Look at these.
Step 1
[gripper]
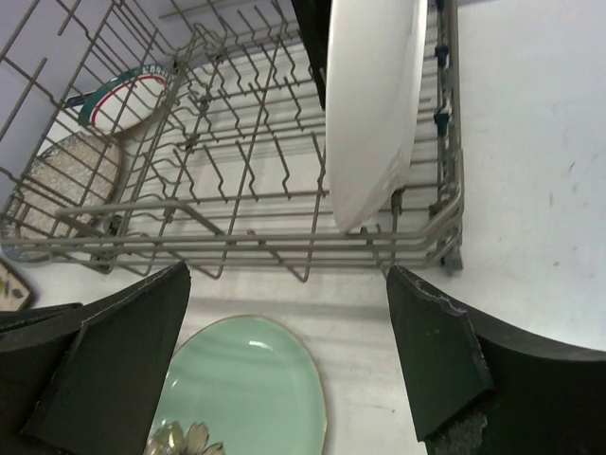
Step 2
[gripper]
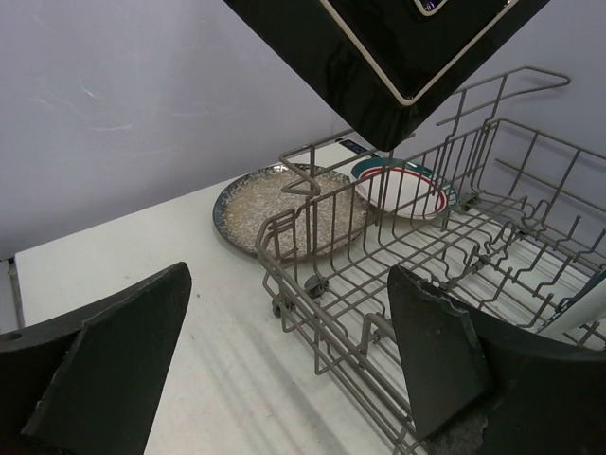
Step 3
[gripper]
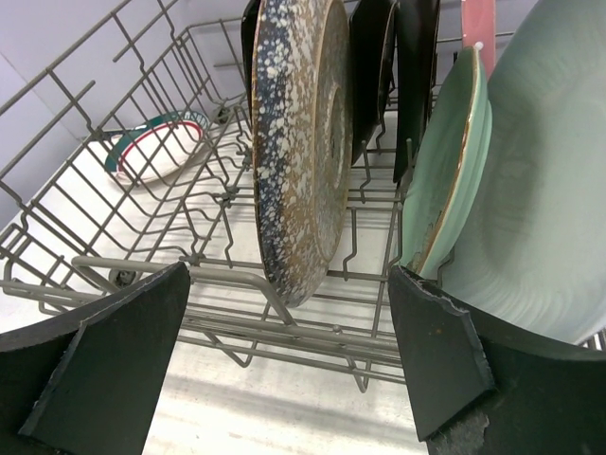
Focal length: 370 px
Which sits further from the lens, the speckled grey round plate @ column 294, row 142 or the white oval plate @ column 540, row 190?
The white oval plate.

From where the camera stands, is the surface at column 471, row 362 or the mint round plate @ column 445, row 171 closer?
The surface at column 471, row 362.

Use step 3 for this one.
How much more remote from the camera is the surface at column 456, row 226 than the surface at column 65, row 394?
Approximately 15.4 centimeters.

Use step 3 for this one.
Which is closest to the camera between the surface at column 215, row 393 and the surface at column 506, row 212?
The surface at column 506, row 212.

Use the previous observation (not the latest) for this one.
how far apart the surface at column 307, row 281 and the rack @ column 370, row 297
Approximately 9.0 centimeters.

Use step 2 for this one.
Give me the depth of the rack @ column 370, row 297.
Approximately 49.3 centimeters.

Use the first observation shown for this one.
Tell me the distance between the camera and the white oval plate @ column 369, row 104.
Approximately 15.4 centimeters.

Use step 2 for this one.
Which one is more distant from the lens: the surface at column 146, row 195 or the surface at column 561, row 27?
The surface at column 146, row 195.

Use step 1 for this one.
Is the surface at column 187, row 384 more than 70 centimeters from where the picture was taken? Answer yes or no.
No.

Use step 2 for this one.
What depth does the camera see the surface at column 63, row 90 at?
Approximately 54.3 centimeters.

